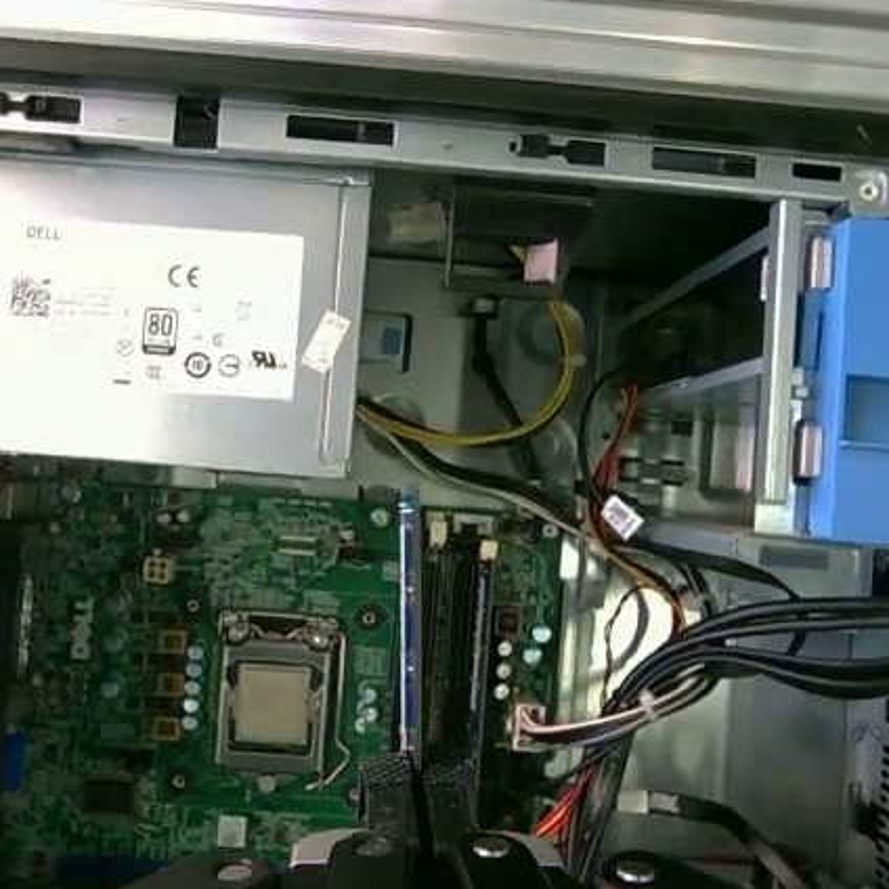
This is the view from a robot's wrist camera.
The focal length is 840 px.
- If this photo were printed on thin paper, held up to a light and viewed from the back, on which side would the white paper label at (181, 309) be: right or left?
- Right
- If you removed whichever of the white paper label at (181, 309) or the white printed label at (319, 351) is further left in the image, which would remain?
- The white printed label
